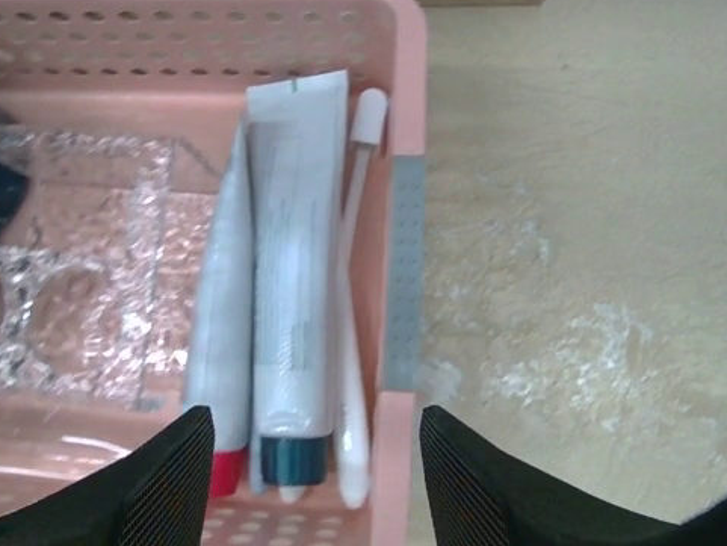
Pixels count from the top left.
sensor-to-surface at (466, 321) distance	29.9 cm
the surface at (677, 507) depth	28.4 cm
straight-line distance the surface at (466, 321) to the surface at (244, 487)	12.4 cm
real distance the surface at (677, 507) to the surface at (540, 23)	22.6 cm
the surface at (29, 226) distance from lens	31.5 cm
depth reading for the surface at (244, 487)	29.1 cm
